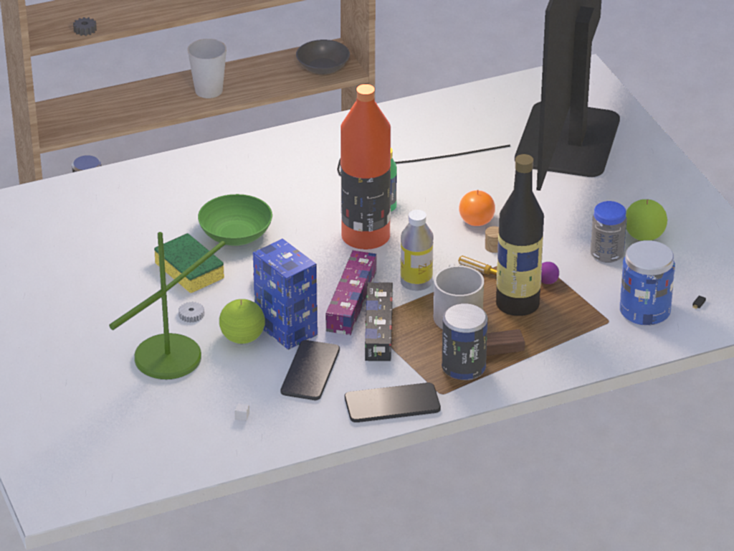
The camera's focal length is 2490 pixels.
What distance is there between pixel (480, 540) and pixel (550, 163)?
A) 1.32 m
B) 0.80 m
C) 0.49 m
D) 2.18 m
B)
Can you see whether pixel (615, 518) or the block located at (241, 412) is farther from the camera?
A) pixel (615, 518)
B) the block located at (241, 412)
A)
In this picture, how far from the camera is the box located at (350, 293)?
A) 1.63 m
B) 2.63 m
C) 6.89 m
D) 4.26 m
D)
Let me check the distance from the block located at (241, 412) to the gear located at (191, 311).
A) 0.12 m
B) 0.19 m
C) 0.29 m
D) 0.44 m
C)
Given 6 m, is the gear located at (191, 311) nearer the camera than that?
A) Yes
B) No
A)
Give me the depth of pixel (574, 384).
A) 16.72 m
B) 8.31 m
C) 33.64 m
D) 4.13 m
D)
